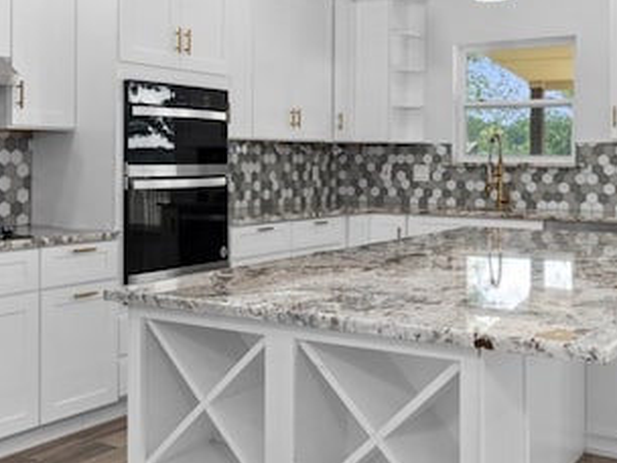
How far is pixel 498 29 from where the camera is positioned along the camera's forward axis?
19.7 ft

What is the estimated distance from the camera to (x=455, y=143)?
246 inches

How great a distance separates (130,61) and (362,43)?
2.50 meters

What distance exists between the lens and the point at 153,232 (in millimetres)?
4148

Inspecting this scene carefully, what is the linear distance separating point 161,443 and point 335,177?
4691 millimetres

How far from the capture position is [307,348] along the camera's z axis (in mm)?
1921

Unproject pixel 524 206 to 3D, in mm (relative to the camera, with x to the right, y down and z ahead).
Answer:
(1479, -178, 6019)

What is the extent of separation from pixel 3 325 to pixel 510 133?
3.90 meters

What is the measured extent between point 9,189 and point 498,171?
3351 millimetres

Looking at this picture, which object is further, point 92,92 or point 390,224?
point 390,224

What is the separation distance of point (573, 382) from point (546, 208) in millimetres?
2661

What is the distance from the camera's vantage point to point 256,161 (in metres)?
5.89

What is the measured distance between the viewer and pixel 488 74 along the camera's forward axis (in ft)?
20.3

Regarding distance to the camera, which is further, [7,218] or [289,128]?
[289,128]

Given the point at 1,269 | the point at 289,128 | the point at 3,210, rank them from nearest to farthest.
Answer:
the point at 1,269 → the point at 3,210 → the point at 289,128

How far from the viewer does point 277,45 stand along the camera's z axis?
545 cm

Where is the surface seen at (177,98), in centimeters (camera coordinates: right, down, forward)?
(-65, -66, 425)

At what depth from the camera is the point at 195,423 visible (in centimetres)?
224

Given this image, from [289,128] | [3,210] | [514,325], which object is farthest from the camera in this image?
[289,128]

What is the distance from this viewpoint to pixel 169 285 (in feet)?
7.28

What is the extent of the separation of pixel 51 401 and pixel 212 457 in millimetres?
1748

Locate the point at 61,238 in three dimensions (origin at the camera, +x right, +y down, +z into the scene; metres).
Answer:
(-1.07, 0.03, 3.73)

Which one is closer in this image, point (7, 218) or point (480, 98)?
point (7, 218)
